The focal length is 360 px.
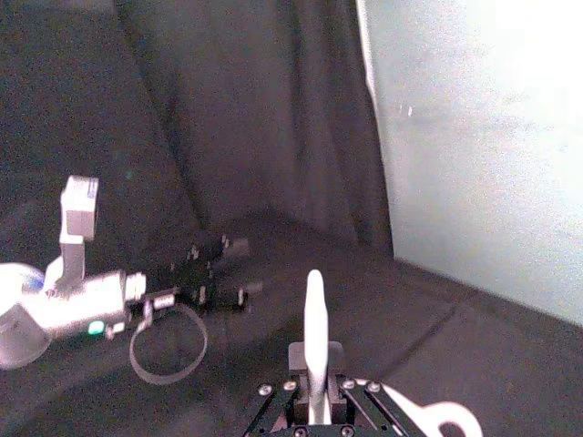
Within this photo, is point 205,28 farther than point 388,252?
No

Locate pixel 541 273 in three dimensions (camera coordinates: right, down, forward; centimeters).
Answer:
(50.6, 10.9, 71.7)

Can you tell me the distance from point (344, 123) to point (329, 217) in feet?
0.84

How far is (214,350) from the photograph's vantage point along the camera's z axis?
48.1 centimetres

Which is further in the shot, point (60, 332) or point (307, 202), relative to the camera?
point (307, 202)

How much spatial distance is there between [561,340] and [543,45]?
474 mm

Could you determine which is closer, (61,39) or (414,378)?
(414,378)

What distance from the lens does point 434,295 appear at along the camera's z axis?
48.4 centimetres

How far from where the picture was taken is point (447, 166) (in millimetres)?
799

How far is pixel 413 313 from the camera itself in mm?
464

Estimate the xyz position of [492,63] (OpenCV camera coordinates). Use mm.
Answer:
(366, -284, 646)

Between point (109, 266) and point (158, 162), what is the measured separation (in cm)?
27.0

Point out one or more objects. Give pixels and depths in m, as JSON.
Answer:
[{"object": "handle", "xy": [314, 320], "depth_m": 0.147}]

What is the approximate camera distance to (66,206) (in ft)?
1.00

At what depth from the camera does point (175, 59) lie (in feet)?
2.52

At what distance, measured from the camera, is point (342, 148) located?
3.055 ft

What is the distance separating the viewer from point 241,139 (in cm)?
88.3

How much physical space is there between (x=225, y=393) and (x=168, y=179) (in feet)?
1.84
